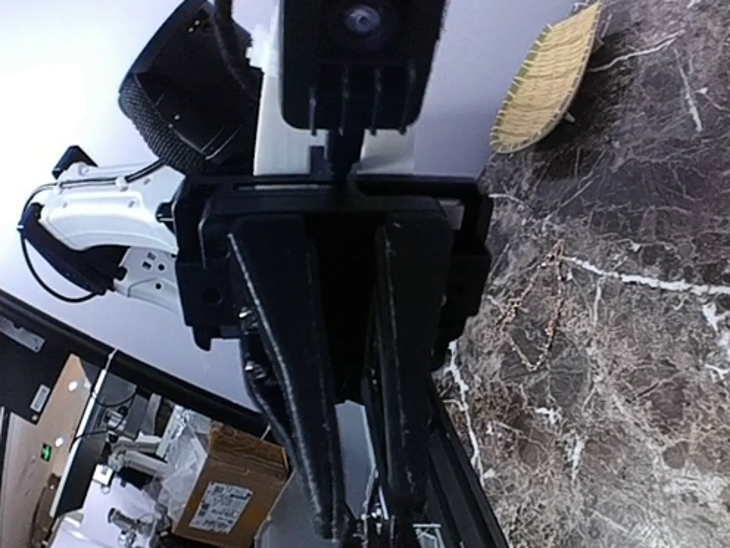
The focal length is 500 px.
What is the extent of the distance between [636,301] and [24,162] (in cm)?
78.9

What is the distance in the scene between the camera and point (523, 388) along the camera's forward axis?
1.250ft

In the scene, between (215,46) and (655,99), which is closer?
(215,46)

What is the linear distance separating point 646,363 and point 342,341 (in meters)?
0.21

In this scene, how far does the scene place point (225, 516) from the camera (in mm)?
817

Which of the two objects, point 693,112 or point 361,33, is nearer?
point 361,33

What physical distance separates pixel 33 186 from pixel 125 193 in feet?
1.58

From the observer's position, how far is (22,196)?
64.4 cm

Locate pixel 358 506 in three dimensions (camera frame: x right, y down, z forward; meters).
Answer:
(-0.008, 0.265, 0.536)

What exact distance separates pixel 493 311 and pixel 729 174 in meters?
0.26

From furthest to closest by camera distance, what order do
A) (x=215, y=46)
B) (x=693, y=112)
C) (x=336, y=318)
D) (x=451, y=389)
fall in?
(x=451, y=389) → (x=693, y=112) → (x=215, y=46) → (x=336, y=318)

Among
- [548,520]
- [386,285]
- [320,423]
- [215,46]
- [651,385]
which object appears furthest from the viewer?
[548,520]

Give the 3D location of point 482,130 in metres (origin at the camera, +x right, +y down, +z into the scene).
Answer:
(0.171, -0.211, 0.709)

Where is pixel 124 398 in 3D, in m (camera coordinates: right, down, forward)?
(-0.464, 0.237, 0.877)

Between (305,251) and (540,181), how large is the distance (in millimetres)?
433

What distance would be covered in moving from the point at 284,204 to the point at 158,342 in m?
0.68

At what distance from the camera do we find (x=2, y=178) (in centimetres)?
63.0

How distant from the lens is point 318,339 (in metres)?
0.11

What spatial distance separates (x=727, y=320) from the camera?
8.99 inches

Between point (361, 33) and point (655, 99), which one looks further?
point (655, 99)

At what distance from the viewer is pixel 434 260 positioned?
0.434ft

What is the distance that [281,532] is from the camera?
73.7cm

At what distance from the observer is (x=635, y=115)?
0.39m
